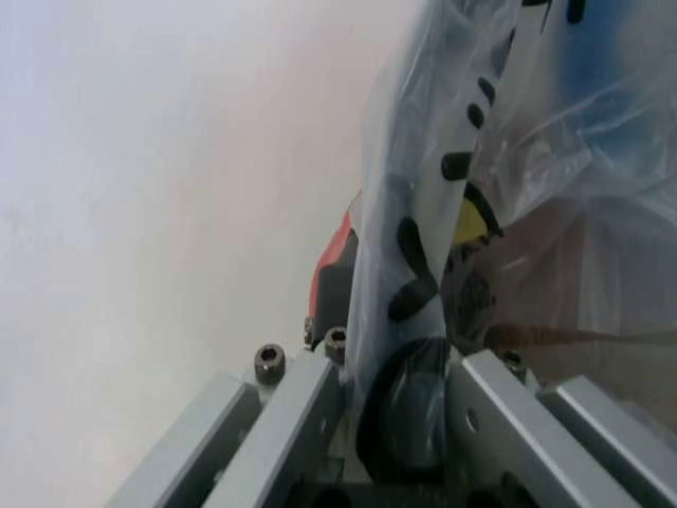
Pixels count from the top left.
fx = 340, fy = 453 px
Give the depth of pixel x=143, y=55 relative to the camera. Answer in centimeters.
28.8 cm.
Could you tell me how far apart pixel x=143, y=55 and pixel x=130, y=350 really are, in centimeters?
25.9 cm.
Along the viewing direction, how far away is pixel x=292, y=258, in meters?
0.418 m.
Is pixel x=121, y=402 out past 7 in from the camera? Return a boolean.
True
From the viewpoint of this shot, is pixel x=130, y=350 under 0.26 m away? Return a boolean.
False
